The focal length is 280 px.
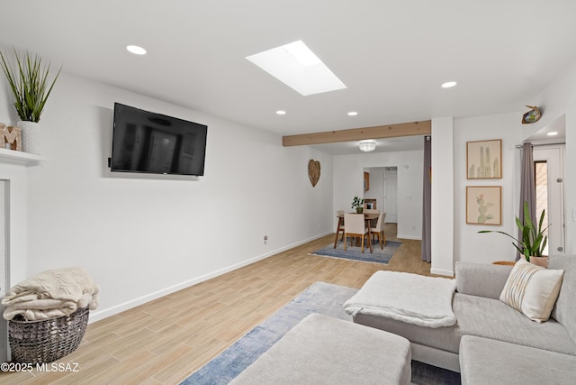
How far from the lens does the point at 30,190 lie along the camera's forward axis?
90.3 inches

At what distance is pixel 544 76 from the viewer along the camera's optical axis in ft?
8.52

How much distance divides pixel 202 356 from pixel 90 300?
40.9 inches

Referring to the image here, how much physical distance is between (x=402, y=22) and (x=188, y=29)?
142 centimetres

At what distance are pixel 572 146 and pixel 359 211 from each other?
397 cm

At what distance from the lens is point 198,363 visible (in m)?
2.05

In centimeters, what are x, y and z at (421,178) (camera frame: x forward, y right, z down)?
(747, 362, -37)

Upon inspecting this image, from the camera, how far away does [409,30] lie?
1861 mm

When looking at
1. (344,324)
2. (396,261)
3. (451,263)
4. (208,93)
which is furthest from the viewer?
(396,261)

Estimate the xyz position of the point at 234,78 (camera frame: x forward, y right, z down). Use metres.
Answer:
(2.71, -0.53, -1.11)

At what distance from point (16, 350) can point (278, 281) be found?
2.66 m

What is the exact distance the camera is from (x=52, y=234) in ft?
8.00

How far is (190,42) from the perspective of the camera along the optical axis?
6.70ft

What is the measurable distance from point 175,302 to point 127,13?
9.25 ft

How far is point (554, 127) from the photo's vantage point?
2.94 m

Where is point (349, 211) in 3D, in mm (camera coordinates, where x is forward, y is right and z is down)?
(8320, 1860, 570)

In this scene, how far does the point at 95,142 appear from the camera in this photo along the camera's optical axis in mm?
2746

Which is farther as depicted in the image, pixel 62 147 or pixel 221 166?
pixel 221 166

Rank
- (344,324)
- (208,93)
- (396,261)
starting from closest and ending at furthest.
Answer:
(344,324)
(208,93)
(396,261)

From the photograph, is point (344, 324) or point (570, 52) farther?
point (570, 52)

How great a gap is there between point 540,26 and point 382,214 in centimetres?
457

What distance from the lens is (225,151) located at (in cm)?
429
